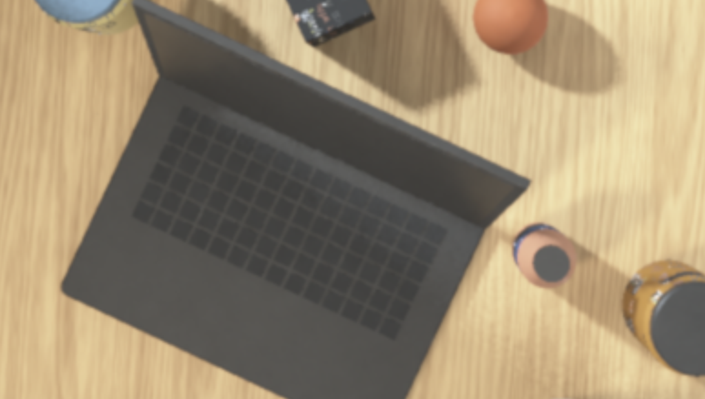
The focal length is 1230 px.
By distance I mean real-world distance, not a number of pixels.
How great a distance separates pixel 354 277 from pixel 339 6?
248 millimetres

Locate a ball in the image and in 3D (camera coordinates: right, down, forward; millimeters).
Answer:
(510, 17), at (136, -156, 1039)

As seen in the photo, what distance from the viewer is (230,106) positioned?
3.606 ft

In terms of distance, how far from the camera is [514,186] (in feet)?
3.016

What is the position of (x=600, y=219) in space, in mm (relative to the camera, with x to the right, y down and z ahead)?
(226, 19, 1112)

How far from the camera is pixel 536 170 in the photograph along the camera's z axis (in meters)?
1.112

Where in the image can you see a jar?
(684, 317)

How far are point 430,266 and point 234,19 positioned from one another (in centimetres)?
28.8

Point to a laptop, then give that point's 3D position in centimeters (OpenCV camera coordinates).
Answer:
(285, 226), at (-6.1, 2.4, 111.6)

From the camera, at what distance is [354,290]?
1.116 meters

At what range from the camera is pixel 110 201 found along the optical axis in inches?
44.31

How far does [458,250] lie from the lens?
1.109m

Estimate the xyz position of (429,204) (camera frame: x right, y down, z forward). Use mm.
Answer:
(69, 5, 1108)

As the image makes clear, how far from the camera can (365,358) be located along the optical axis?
1120 mm

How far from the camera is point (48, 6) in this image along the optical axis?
102.5 centimetres
